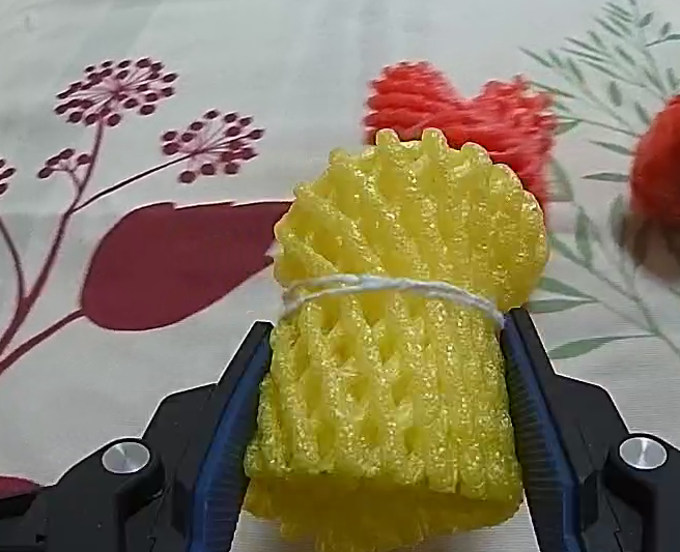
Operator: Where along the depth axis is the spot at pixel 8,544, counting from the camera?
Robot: ~6.8 centimeters
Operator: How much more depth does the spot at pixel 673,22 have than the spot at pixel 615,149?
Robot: ~6.7 centimeters
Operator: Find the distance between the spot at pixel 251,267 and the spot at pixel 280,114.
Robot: ~7.8 centimeters
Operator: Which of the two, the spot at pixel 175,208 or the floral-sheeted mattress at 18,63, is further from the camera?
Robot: the floral-sheeted mattress at 18,63
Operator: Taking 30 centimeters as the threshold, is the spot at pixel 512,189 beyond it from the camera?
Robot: no
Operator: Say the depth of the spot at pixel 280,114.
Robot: ~24.8 centimeters
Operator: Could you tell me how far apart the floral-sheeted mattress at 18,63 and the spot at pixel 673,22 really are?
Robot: ~35.4 centimeters
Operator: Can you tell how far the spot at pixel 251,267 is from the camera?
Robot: ~19.9 centimeters
